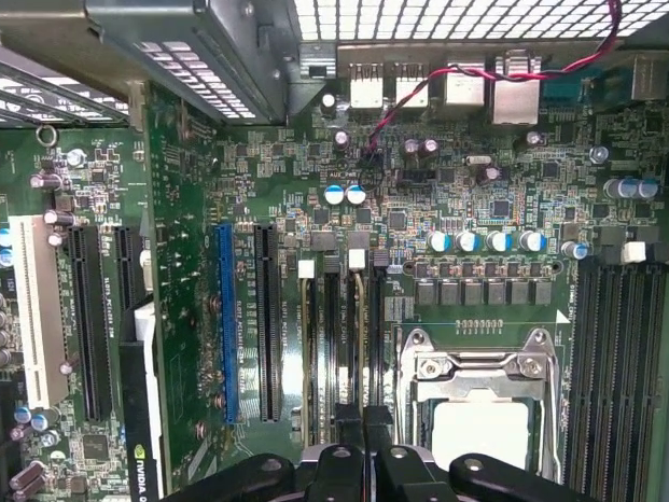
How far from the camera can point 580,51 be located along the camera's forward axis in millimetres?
155

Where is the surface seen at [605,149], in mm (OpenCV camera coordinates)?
(117, -44, 184)

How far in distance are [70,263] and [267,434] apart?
11.8 cm

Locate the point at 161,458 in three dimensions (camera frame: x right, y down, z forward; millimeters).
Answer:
(-53, 64, 129)

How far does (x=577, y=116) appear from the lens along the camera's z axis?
18.5 cm

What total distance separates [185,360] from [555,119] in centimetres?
17.9

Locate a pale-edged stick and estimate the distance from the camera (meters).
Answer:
[360, 340], 0.192 meters

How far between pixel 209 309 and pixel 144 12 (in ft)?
0.37

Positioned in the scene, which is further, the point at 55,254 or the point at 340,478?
the point at 55,254

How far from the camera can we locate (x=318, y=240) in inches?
7.37

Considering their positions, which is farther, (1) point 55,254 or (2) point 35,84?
(1) point 55,254

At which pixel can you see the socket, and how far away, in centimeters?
(481, 424), 19.2 centimeters

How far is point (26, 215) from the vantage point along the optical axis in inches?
6.95

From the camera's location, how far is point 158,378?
12.7 centimetres

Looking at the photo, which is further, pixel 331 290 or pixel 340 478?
pixel 331 290

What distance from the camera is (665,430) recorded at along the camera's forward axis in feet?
0.65

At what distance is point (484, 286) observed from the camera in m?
0.19

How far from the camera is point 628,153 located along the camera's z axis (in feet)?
0.61

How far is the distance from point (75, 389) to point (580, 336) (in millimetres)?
237
